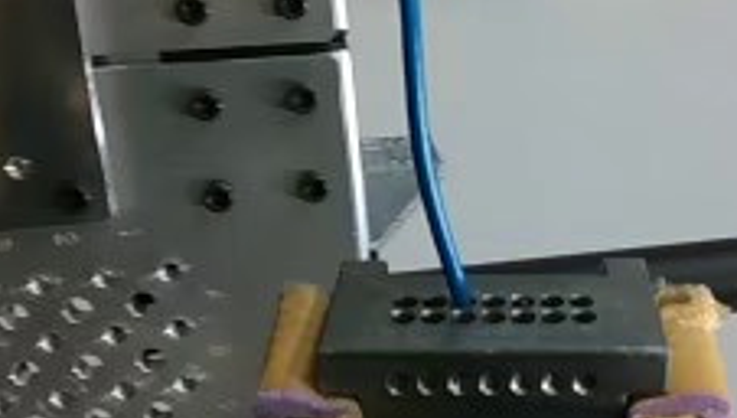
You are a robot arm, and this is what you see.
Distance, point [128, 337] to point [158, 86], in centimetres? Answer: It comes to 8.5 cm.
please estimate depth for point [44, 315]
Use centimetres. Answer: Somewhere near 33.6 cm.
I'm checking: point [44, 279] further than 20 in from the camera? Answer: no
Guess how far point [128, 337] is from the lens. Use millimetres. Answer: It's 340 mm away.
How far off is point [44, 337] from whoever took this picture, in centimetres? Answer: It's about 34.2 cm away.
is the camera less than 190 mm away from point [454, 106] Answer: no
